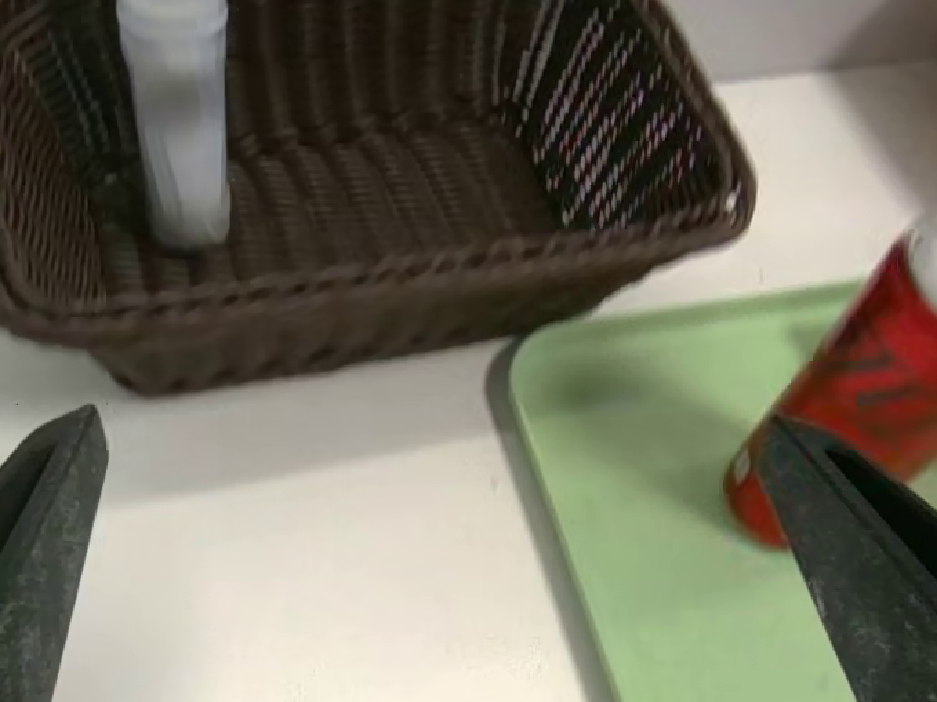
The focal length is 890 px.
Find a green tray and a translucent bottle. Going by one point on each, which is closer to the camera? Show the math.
Green tray: pixel (643, 389), depth ≈ 41.2 cm
Translucent bottle: pixel (166, 10), depth ≈ 31.2 cm
Depths: 31.2 < 41.2
Answer: translucent bottle
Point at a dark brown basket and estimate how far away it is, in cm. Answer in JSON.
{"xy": [490, 159], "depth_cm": 47.1}
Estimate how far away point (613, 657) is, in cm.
34.9
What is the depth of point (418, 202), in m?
0.45
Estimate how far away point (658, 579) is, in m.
0.37
